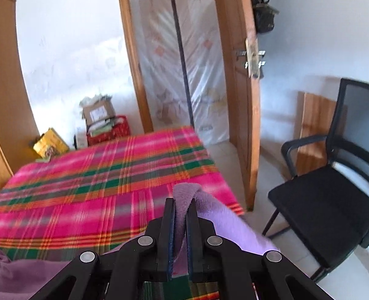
[request] Work out how far point <174, 156> is from the camera's viewpoint.
a) 39.8 inches b) 19.4 inches c) 9.5 inches d) 81.4 inches
[reply] b
[request] Work out how far point <162, 259> is from the camera's viewpoint.
a) 2.7 inches b) 1.3 inches
[reply] a
[request] Work out how far point <95, 272> is from the camera's viewpoint.
a) 3.8 inches b) 2.3 inches
[reply] b
